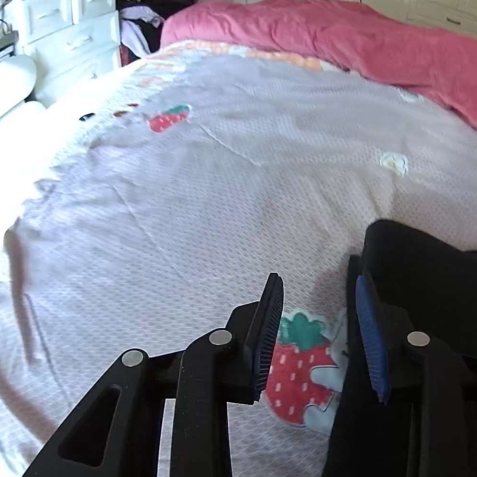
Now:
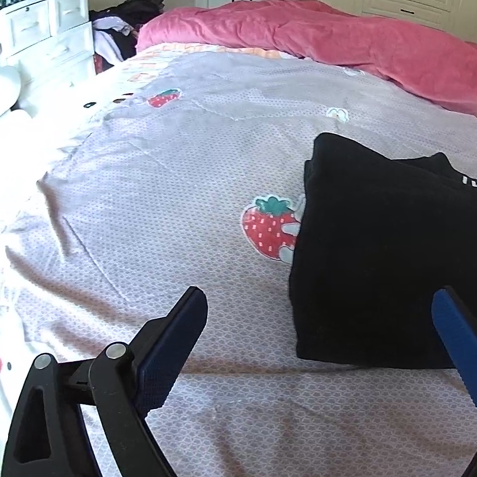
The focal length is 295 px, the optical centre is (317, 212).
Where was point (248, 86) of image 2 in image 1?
[278, 109]
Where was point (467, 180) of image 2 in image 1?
out of view
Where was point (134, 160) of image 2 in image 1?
[115, 219]
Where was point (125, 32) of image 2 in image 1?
[154, 23]
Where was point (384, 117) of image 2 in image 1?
[451, 169]
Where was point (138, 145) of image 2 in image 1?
[123, 194]
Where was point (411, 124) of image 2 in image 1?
out of view
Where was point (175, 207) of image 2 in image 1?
[159, 318]
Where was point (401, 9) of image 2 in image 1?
[447, 18]
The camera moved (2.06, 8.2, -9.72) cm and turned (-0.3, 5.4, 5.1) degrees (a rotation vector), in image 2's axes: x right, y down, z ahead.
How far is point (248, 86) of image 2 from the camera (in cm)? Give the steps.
In image 1: (278, 109)
Lens distortion: too large to triangulate
Depth: about 44.6 cm
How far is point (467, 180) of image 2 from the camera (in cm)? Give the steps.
In image 1: out of view, so can't triangulate
Depth: about 33.7 cm
